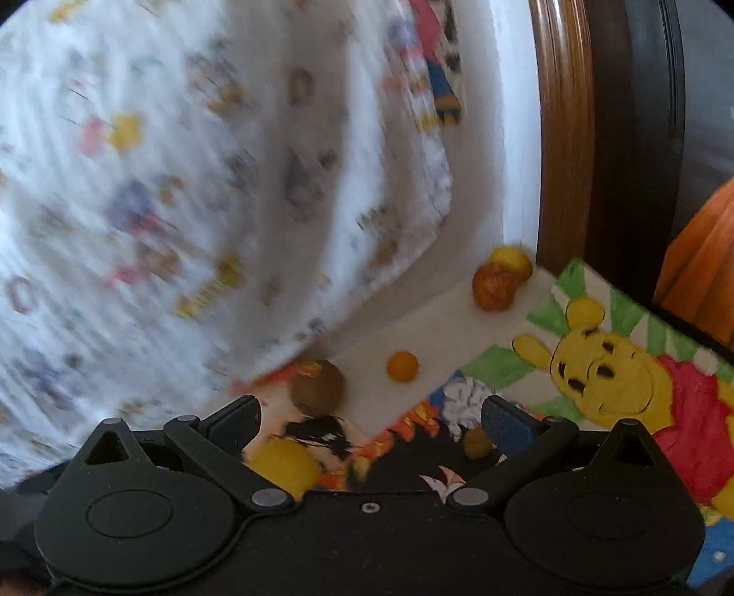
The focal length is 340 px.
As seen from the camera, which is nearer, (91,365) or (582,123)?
(91,365)

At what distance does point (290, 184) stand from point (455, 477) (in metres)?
0.291

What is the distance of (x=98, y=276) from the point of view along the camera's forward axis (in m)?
0.199

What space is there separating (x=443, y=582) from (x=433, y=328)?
40.0 cm

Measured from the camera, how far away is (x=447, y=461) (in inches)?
11.11

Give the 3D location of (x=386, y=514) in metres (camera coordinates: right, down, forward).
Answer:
(0.003, 0.034, 0.051)

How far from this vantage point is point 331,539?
45 millimetres

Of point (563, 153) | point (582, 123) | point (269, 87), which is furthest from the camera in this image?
point (563, 153)

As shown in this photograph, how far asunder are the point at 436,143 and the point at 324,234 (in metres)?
0.156

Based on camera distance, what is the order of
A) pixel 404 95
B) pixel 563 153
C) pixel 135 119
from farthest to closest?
1. pixel 563 153
2. pixel 404 95
3. pixel 135 119

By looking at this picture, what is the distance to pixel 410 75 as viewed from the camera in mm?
275

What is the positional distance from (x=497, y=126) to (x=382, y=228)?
24.9cm

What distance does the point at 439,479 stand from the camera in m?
0.270

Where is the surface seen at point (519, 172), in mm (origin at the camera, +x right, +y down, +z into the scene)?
(212, -205, 426)

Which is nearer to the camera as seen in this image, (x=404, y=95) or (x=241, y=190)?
(x=241, y=190)

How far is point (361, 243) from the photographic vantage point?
33.0cm

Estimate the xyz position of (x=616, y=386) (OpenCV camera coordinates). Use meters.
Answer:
(0.271, 0.077, 0.303)

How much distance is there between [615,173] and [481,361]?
1.201 feet

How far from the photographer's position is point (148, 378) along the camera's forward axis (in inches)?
10.16

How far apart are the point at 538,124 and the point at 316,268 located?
1.116ft

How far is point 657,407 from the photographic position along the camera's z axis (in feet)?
0.870

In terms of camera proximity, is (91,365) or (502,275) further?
(502,275)

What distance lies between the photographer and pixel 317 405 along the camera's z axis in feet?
1.066
